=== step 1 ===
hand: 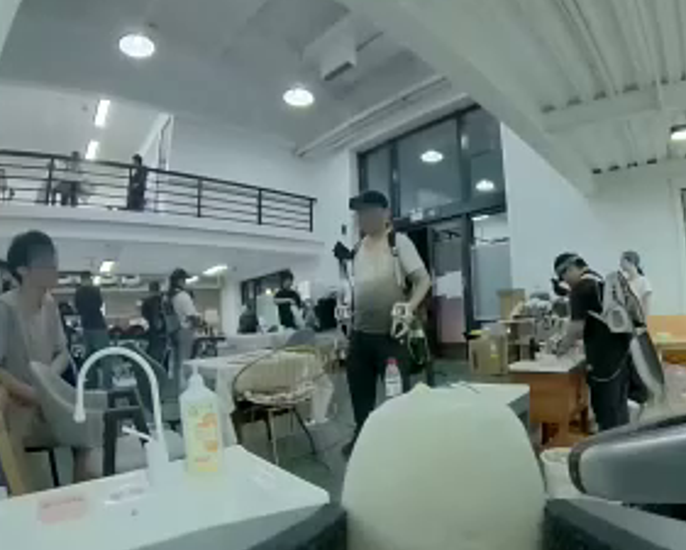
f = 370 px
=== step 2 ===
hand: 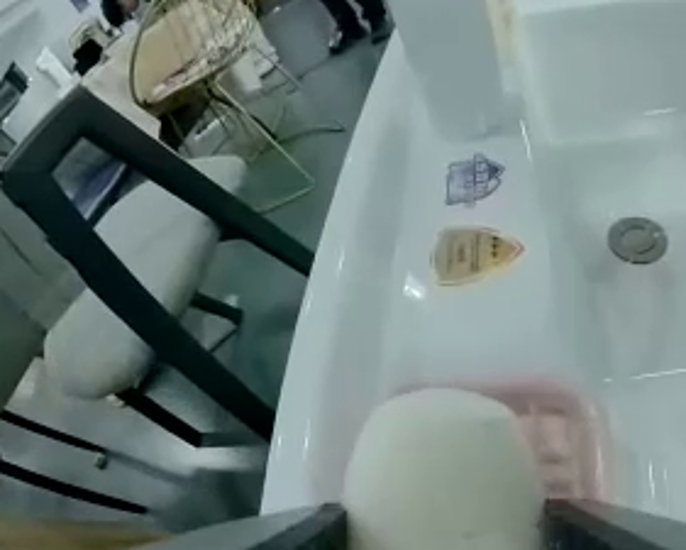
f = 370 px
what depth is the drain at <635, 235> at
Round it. 1 ft.
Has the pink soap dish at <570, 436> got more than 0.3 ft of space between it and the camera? Yes.
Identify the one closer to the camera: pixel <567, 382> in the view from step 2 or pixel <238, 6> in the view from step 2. Pixel <567, 382> in the view from step 2.
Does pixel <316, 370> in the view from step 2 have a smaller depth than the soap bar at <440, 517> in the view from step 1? No.
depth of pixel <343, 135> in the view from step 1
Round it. 24 ft.
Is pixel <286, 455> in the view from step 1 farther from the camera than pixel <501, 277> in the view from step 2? Yes.
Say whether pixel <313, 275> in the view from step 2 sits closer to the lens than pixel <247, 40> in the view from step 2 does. Yes.
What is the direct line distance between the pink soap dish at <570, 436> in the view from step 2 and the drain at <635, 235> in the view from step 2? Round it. 1 ft.
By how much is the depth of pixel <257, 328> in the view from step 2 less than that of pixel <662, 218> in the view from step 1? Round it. 8 ft.
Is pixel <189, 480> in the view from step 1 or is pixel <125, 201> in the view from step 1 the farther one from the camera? Pixel <125, 201> in the view from step 1.
